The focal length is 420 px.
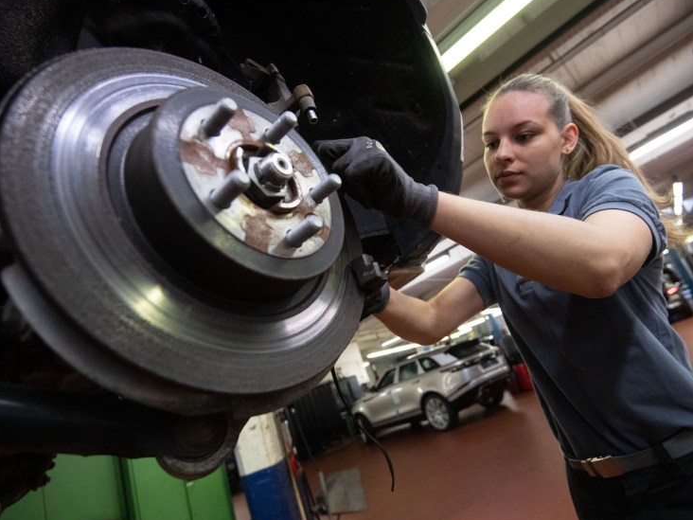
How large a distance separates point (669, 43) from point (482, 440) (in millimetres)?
4236

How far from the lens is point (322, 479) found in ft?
9.31

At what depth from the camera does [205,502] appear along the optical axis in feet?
7.49

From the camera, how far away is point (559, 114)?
1010mm

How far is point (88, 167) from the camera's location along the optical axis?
0.42 metres

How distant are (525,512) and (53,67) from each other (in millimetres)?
2976

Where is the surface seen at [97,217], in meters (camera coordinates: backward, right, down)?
(-0.40, -0.23, -0.04)

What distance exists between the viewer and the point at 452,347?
6.63 m

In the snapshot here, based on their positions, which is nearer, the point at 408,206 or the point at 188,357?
the point at 188,357

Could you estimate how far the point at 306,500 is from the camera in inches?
123

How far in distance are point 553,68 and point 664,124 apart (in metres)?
2.49

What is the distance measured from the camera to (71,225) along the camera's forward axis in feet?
1.23

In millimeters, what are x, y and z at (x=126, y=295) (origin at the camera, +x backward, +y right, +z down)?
(-385, -196, 31)

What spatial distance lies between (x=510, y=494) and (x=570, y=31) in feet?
11.0

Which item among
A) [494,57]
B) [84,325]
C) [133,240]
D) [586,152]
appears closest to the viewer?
[84,325]

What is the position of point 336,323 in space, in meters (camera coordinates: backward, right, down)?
(-0.55, -0.01, 0.08)

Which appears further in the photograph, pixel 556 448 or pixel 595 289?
pixel 556 448

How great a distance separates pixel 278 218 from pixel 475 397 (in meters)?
6.23

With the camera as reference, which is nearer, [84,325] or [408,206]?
[84,325]

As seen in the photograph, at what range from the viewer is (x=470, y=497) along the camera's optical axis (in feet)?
10.1

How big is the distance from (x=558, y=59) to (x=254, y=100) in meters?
3.67

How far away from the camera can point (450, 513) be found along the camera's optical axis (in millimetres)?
2899

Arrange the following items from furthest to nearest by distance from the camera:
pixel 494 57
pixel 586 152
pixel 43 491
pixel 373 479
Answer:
pixel 373 479 → pixel 494 57 → pixel 43 491 → pixel 586 152
